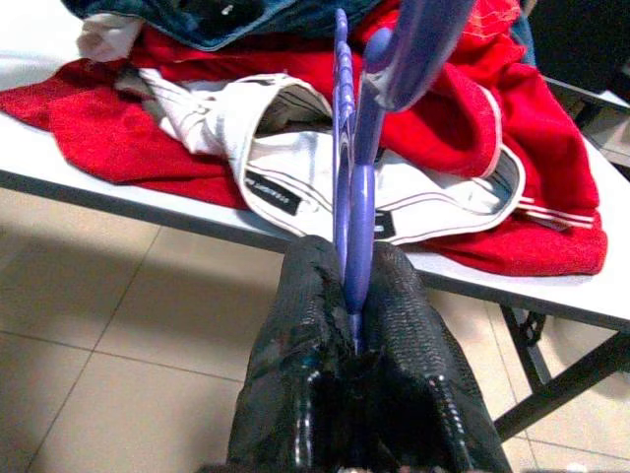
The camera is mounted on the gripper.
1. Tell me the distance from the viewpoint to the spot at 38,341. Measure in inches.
32.7 in
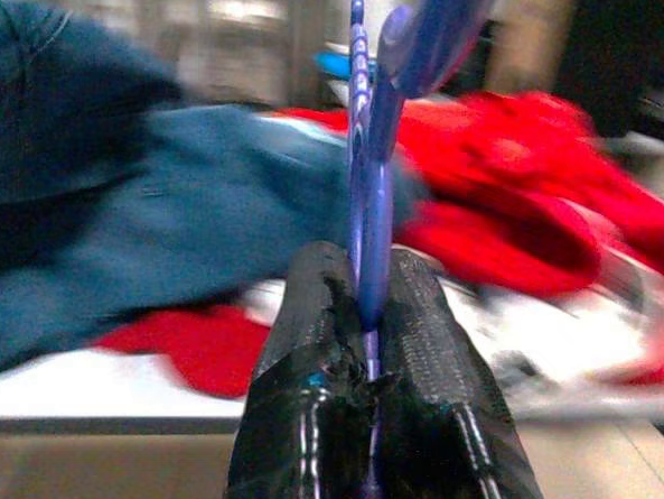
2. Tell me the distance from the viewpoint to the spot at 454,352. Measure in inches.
2.5 in
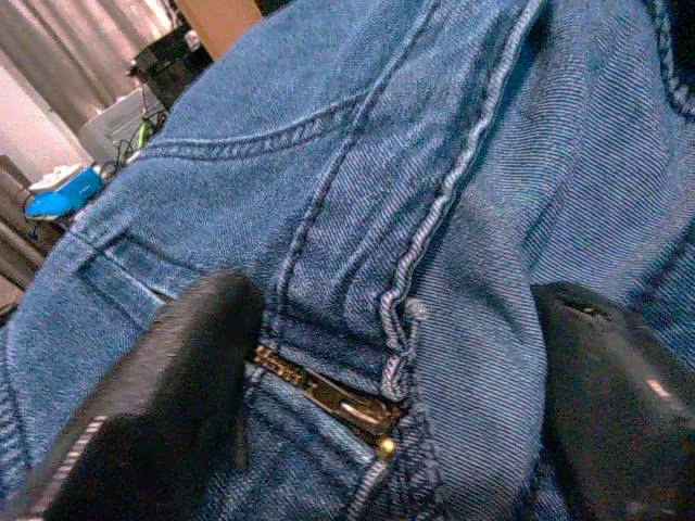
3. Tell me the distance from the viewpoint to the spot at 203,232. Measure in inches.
4.8 in
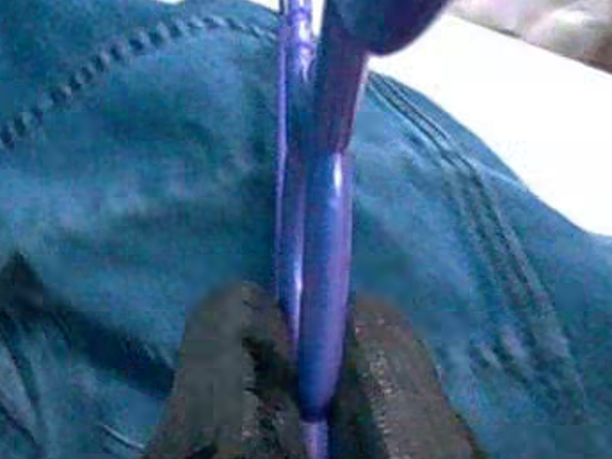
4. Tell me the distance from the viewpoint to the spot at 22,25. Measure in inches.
9.0 in
